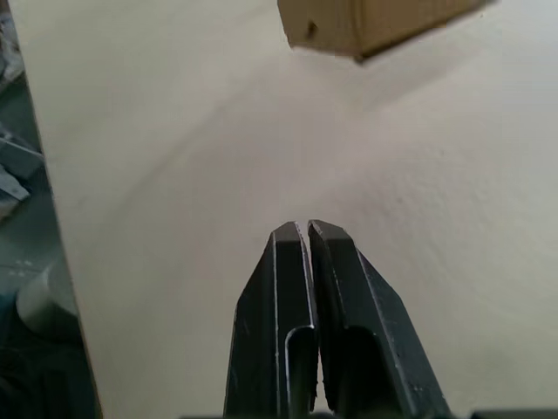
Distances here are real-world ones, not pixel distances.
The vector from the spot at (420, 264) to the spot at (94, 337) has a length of 15.5 cm.
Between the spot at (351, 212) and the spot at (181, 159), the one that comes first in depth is the spot at (351, 212).
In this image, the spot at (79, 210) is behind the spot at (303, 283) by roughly 13.7 cm.
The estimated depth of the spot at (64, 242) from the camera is 19.5 cm.
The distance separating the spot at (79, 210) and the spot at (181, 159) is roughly 7.1 cm.
